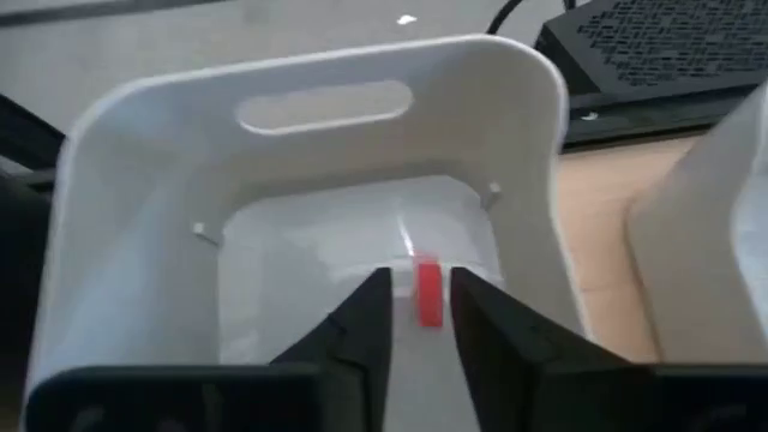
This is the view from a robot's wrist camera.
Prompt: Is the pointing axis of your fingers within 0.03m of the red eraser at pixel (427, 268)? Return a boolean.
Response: True

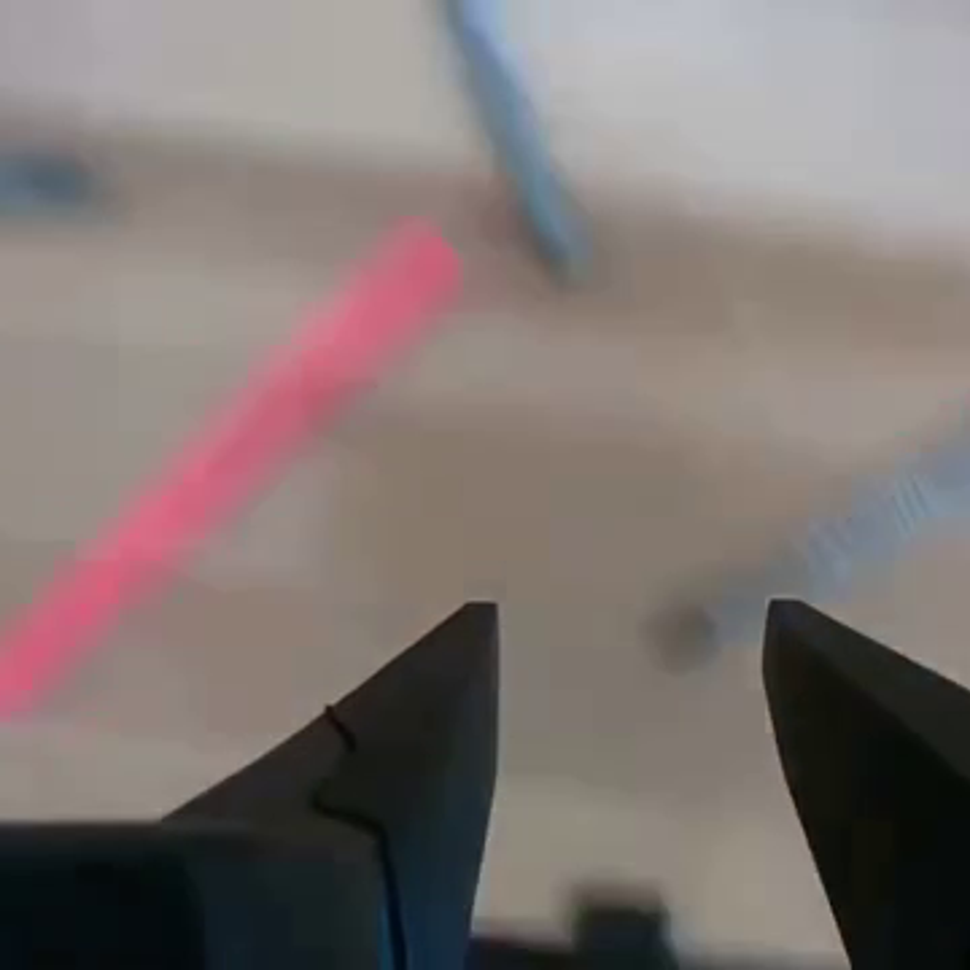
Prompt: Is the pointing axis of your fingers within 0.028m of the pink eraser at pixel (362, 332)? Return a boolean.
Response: False

